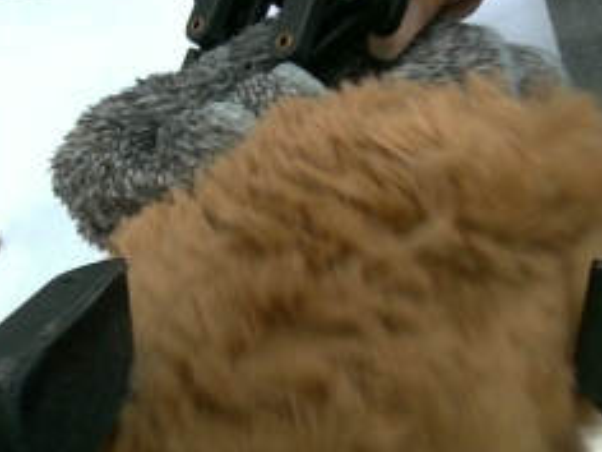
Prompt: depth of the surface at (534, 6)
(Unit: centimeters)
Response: 31.8 centimeters

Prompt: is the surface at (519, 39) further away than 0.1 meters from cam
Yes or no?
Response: yes

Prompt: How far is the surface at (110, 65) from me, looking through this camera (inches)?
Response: 14.1 inches

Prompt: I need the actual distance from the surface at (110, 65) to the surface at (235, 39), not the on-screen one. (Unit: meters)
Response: 0.213 meters

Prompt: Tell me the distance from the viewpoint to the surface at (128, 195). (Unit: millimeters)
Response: 152 millimeters

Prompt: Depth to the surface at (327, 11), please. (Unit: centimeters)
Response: 16.6 centimeters

